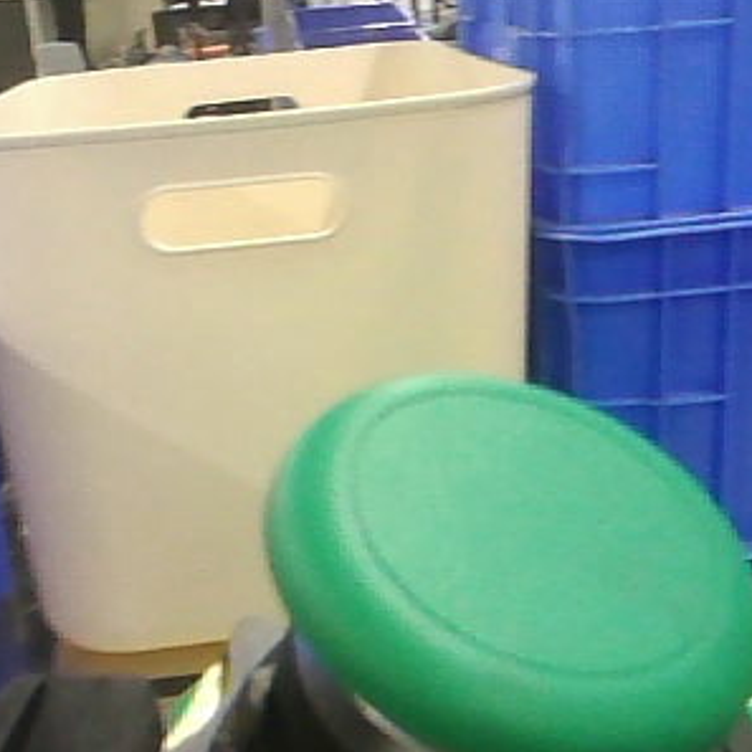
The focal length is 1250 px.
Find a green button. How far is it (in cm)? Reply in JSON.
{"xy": [500, 565], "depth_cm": 8.5}
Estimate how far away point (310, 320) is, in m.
0.49
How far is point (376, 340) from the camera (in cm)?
50.1
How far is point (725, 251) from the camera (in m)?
0.53
